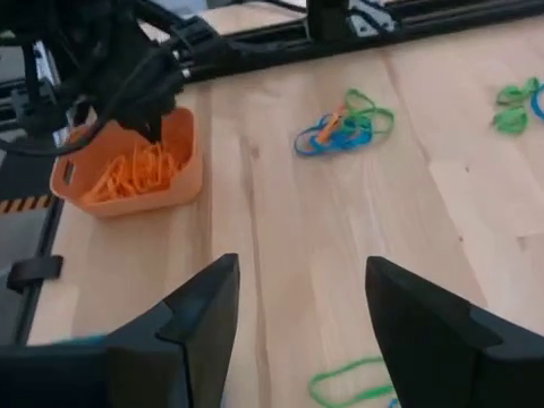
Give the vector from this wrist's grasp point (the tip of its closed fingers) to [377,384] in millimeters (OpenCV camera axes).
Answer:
(73, 122, 174)

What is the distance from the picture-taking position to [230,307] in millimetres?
90

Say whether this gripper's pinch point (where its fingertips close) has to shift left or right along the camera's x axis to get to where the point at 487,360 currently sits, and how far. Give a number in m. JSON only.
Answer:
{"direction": "right", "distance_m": 0.023}

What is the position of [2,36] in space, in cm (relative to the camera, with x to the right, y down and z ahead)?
(-17.8, -11.0, 23.9)

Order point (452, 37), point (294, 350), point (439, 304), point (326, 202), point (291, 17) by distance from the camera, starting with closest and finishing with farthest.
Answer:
1. point (439, 304)
2. point (294, 350)
3. point (326, 202)
4. point (452, 37)
5. point (291, 17)

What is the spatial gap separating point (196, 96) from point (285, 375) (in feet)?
1.231

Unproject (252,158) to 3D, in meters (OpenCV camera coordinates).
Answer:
(-0.023, -0.054, 0.431)

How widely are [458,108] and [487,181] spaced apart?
0.350 feet

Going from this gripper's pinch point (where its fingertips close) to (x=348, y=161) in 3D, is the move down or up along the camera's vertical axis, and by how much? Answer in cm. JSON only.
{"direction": "up", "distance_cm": 6.6}

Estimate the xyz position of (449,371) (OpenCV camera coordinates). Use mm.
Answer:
(32, 30, 65)

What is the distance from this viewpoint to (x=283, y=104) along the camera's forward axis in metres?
0.472

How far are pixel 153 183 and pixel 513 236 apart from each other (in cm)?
35.8

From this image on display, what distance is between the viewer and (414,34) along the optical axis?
1.636 ft

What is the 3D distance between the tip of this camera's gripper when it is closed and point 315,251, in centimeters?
24.8

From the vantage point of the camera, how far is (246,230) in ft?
1.242

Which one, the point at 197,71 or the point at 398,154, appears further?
the point at 197,71

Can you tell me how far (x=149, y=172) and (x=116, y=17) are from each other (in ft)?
0.543

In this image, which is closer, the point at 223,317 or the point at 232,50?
the point at 223,317

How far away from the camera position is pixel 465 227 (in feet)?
1.125

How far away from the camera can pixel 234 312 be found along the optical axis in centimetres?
9.6

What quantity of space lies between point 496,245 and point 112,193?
388 mm

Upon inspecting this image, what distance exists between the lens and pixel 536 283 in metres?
0.305

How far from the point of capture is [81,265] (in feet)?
1.265

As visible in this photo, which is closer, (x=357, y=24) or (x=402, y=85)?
(x=402, y=85)

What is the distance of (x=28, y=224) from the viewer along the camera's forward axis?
151.9 cm

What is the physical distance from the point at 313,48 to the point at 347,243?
294 mm

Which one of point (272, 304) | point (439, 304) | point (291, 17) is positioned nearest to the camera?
point (439, 304)
